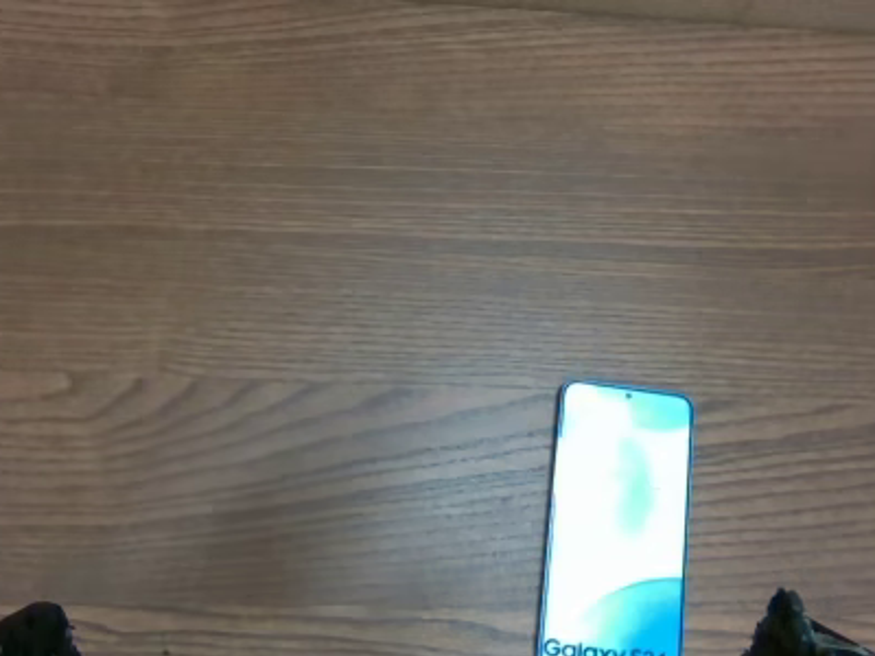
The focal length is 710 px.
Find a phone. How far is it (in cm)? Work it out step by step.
Location: (624, 447)
Edges: (549, 529), (685, 541)
Size in the image = √((685 - 549)² + (541 - 529)²) = 137 px
True size ≈ 7.4 cm
Distance from the camera = focal length × true size / size in the image = 710 × 7.4 / 137 = 38.4 cm
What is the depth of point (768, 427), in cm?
41.0
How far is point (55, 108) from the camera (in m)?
0.425
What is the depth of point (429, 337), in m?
0.408
